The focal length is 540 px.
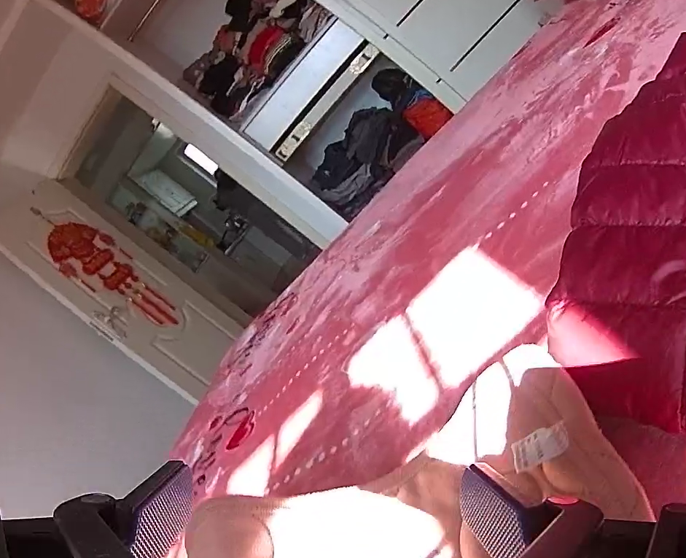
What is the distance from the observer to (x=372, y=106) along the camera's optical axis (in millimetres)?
2383

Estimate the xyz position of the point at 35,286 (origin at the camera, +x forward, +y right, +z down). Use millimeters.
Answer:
(2308, -1467, -9)

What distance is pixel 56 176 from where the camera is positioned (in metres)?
2.92

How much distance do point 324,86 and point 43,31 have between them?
152.1 cm

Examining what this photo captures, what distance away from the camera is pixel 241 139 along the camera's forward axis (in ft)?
7.23

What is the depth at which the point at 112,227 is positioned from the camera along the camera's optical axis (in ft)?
9.80

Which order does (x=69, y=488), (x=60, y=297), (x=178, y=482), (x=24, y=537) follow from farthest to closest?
(x=60, y=297)
(x=69, y=488)
(x=178, y=482)
(x=24, y=537)

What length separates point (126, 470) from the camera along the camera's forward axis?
192.2 centimetres

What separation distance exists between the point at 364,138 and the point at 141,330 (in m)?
1.39

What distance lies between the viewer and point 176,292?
2.93 metres

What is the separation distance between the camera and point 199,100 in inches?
88.52

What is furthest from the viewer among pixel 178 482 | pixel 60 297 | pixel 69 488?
pixel 60 297

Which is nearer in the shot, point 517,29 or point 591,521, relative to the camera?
point 591,521

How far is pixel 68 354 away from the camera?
216.2 cm

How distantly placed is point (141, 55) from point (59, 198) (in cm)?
104.6

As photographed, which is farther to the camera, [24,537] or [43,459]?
[43,459]

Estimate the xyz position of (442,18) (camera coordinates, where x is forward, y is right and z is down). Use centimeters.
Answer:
(203.9, 39.8, -108.5)

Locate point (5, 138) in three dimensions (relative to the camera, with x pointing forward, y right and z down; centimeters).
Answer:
(265.9, -194.4, -88.5)

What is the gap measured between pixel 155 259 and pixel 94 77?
111.3 cm

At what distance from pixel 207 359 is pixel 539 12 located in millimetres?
2244

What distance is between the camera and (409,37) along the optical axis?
6.854ft

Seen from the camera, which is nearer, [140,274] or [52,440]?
[52,440]

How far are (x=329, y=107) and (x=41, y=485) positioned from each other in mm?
1894
